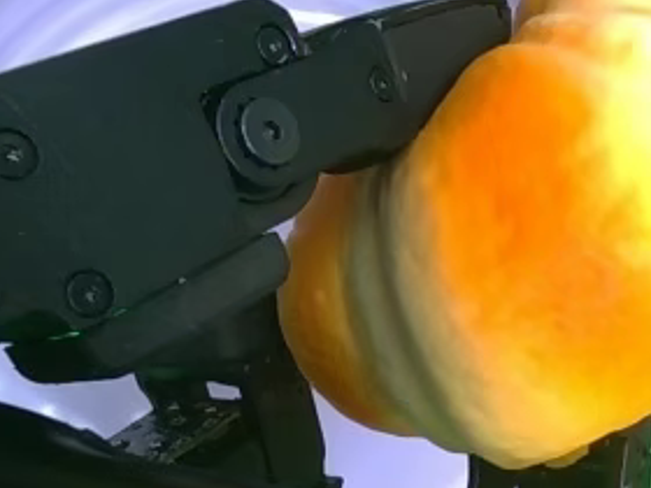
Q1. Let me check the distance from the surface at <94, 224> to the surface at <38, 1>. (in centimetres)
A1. 16 cm.

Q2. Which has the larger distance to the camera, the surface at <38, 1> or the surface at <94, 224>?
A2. The surface at <38, 1>.

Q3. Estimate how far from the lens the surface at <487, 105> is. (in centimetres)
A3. 9 cm.

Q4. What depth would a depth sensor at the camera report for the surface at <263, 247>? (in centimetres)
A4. 8 cm.

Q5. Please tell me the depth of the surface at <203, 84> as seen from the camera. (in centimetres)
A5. 8 cm.

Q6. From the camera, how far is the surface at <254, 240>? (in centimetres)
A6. 8 cm.

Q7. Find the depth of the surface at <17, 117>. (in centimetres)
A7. 7 cm.

